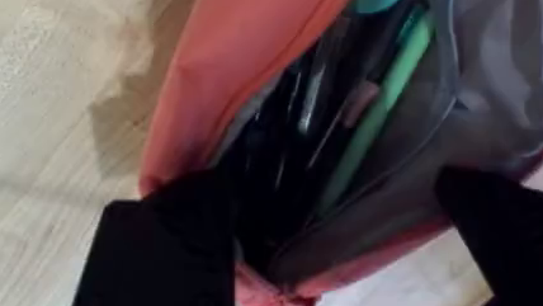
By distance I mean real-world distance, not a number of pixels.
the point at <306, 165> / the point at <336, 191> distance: 18 millimetres.
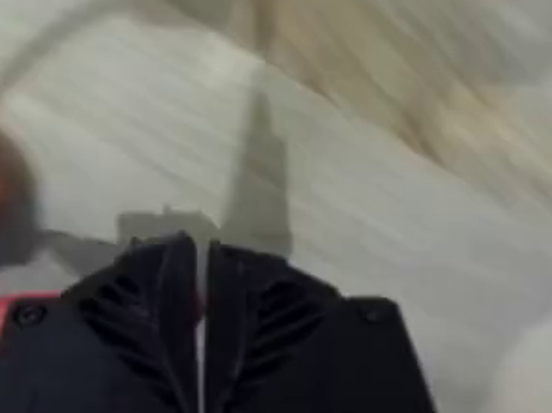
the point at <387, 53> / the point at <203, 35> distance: 56 millimetres.
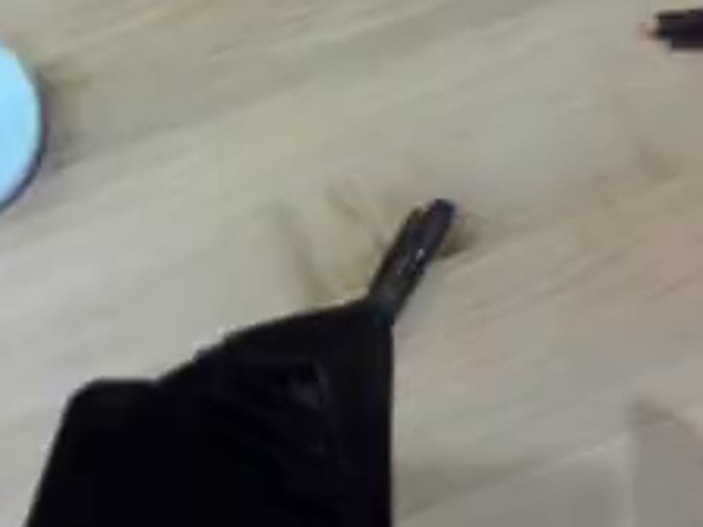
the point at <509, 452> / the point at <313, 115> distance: 162 millimetres.
